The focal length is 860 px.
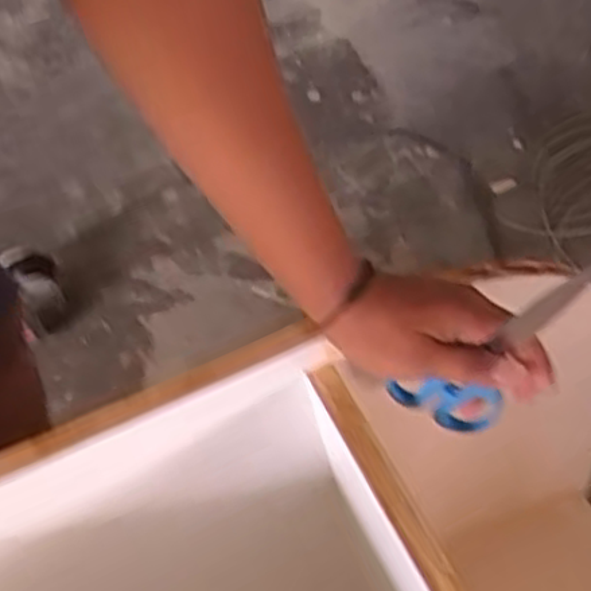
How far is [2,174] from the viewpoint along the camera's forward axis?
1595mm

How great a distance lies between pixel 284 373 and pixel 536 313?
0.177m

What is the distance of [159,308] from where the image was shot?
133.5 cm

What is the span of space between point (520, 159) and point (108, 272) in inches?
27.34

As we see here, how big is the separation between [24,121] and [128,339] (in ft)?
1.831

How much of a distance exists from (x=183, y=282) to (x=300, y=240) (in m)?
0.909

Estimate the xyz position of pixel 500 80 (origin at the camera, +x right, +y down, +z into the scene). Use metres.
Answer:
(0.381, -0.398, 1.608)

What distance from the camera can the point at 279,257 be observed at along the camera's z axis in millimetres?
493

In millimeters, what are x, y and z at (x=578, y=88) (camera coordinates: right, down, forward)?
(510, -375, 1542)

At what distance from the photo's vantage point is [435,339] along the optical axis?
0.483m

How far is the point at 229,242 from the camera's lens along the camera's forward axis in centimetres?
136.0

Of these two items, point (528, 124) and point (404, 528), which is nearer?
point (404, 528)

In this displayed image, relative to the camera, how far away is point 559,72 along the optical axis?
5.193 feet

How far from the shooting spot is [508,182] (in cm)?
141.1

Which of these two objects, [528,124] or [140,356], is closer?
[140,356]

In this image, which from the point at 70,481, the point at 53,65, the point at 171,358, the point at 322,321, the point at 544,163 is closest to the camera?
the point at 322,321

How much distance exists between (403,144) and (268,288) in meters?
0.394

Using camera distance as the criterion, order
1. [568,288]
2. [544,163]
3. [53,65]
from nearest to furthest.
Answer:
[568,288], [544,163], [53,65]

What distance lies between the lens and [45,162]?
1584 millimetres

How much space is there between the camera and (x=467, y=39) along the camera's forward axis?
171.4cm

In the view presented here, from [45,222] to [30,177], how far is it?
109 millimetres

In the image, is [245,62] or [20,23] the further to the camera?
[20,23]

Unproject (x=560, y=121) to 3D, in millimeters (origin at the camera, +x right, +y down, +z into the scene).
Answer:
(461, -303, 1484)
